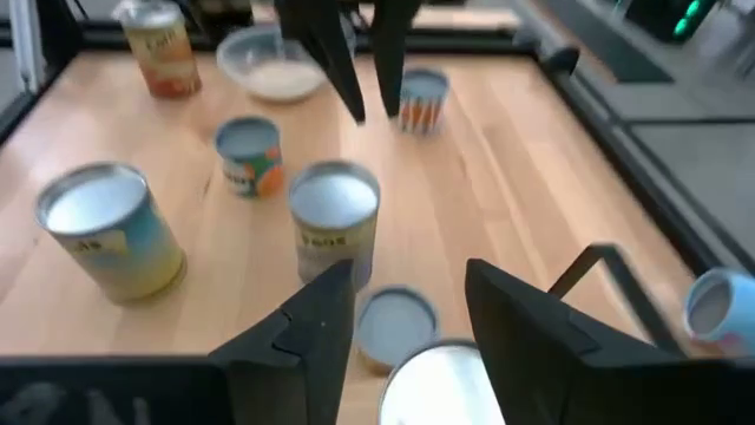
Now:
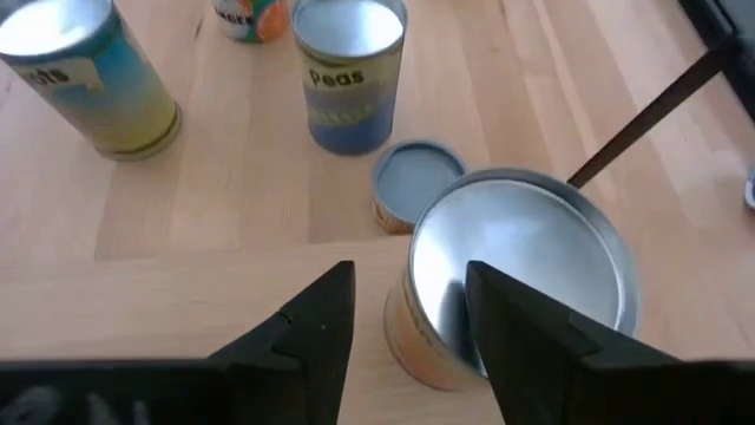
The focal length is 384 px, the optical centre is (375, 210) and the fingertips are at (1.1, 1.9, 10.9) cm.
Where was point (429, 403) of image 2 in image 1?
out of view
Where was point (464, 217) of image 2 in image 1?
[436, 376]
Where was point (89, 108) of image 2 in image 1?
[112, 267]
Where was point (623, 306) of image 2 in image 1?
out of view
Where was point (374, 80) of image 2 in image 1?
[354, 243]
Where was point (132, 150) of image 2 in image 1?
[141, 297]
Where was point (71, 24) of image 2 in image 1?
[111, 204]
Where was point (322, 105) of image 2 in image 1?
[311, 260]
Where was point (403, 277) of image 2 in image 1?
[376, 419]
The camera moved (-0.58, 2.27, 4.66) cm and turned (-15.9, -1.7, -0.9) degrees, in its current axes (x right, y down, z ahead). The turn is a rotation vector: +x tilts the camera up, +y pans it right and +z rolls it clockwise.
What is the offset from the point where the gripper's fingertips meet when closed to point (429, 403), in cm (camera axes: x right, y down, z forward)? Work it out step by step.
Match in image 1: out of view, so can't triangulate
Estimated depth ≈ 18.2 cm
Right of the camera = (x − centre x) × depth ÷ focal length = (429 − 375) × 18.2 ÷ 384 = 2.6 cm
Down from the camera = (y − centre y) × depth ÷ focal length = (403 − 210) × 18.2 ÷ 384 = 9.1 cm
Offset = (right, down, depth) − fingertips = (2.6, 9.1, 18.2) − (1.1, 1.9, 10.9) = (1.5, 7.2, 7.3) cm
Between the fingers? no
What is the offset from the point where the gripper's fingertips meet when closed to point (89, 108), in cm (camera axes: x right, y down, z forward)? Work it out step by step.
Match in image 1: (112, 267)
Lens distortion: small
Corrected for the turn = (112, 267) rotated by (15.9, 1.7, 0.9) degrees = (129, 156)
Shift in y = 156 − 108 = 48 px
Pixels from centre = 156 − 210 = -54 px
Depth = (focal length × move down − pixels from centre × move ahead) ÷ shift = (384 × 2.27 − (-54) × 4.66) ÷ 48 = (871.68 − (-251.64)) ÷ 48 = 1123.32 ÷ 48 = 23.4 cm
Right of the camera ≈ -17.7 cm
Down from the camera ≈ -6.3 cm
Offset = (right, down, depth) − fingertips = (-17.7, -6.3, 23.4) − (1.1, 1.9, 10.9) = (-18.8, -8.2, 12.5) cm
Between the fingers? no
